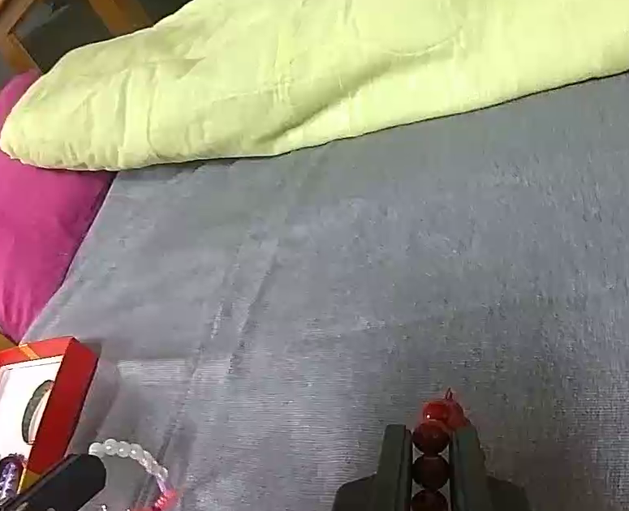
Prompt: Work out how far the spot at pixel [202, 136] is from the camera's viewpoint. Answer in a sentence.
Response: In this image, the depth of the spot at pixel [202, 136] is roughly 0.459 m.

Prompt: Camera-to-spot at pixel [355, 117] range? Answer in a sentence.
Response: Along the camera's viewing axis, the spot at pixel [355, 117] is 0.403 m out.

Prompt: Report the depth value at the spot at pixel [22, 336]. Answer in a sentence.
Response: From the viewpoint of this photo, the spot at pixel [22, 336] is 0.545 m away.

